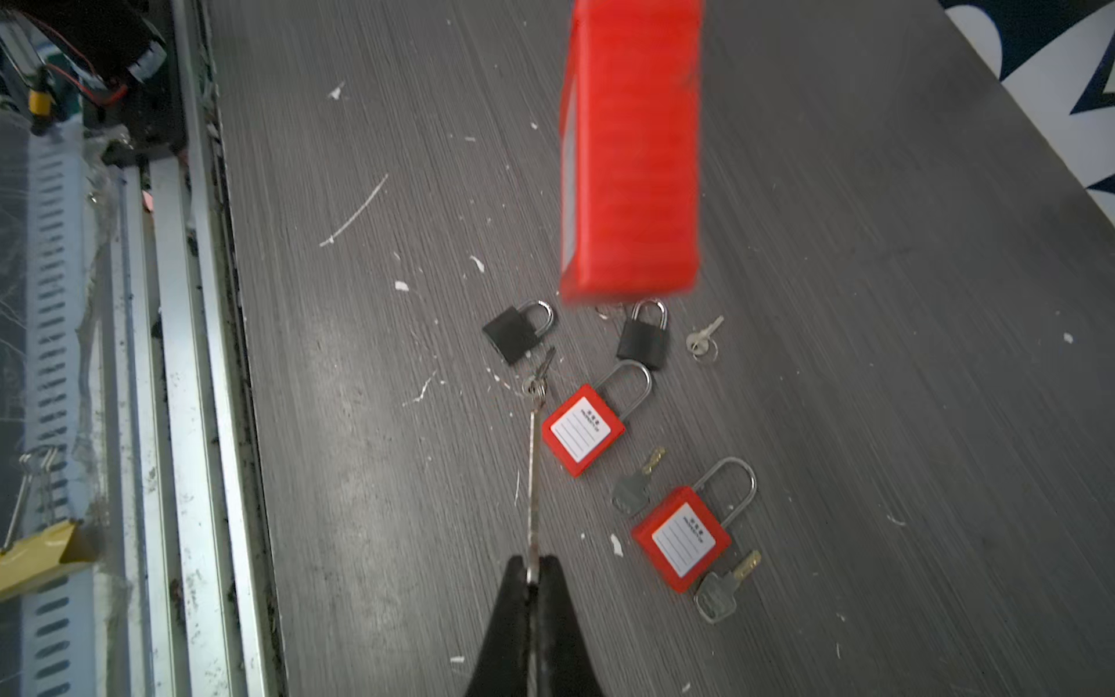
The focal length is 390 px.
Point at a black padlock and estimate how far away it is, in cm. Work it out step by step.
Location: (644, 337)
Edge pixels: (623, 326), (667, 338)
Size in pixels = sqrt((667 - 623)^2 + (338 - 326)^2) = 46 px
Real size: about 3.3 cm
Depth = focal length * real size / size in pixels = 390 * 3.3 / 46 = 28.0 cm
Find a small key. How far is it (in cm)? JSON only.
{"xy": [714, 599], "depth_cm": 24.5}
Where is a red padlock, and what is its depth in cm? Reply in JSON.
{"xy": [679, 535], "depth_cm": 23.8}
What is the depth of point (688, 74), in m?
0.06
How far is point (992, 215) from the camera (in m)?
0.33
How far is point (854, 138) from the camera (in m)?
0.35
